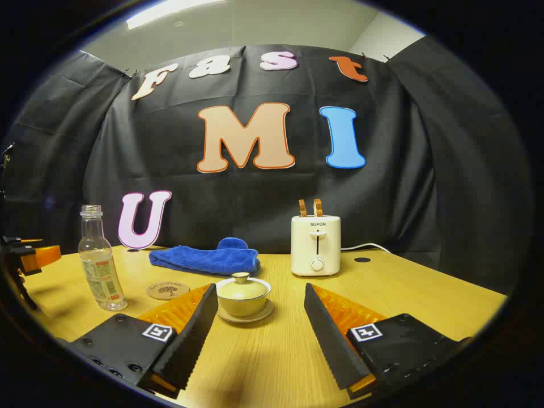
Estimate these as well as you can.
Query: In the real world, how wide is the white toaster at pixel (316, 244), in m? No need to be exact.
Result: 0.13 m
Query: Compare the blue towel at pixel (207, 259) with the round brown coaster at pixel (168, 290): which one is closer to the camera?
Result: the round brown coaster
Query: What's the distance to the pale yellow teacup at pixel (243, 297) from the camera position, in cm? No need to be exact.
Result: 22 cm
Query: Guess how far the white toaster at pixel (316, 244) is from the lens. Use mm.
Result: 422 mm
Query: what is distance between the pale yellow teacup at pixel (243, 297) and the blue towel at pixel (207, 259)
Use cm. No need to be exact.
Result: 31 cm
